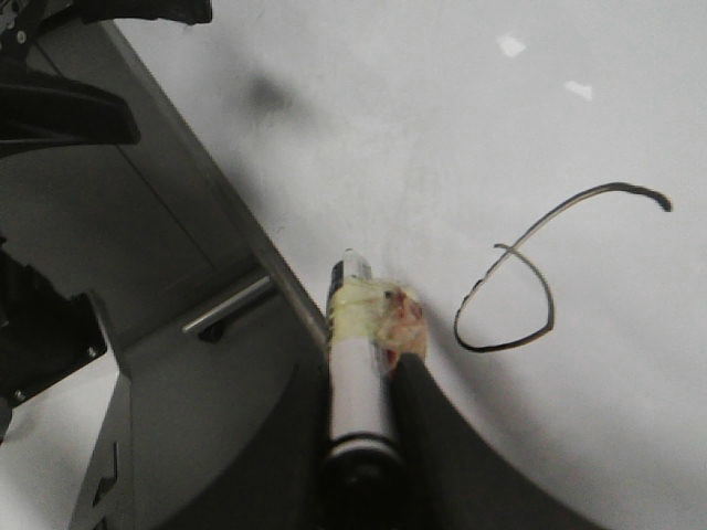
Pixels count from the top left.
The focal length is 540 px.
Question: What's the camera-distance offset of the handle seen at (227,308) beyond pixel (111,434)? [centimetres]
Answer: Approximately 98.8 cm

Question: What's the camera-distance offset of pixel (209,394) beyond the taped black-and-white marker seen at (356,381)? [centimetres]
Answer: Approximately 130.9 cm

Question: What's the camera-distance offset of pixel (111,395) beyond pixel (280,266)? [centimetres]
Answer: Approximately 10.5 cm

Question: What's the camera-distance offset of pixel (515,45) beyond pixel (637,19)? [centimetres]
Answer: Approximately 3.9 cm

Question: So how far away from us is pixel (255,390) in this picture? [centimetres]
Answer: Approximately 137.7 cm

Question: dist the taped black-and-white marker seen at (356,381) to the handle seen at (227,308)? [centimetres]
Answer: Approximately 144.2 cm

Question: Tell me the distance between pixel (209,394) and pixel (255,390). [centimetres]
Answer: Approximately 13.3 cm

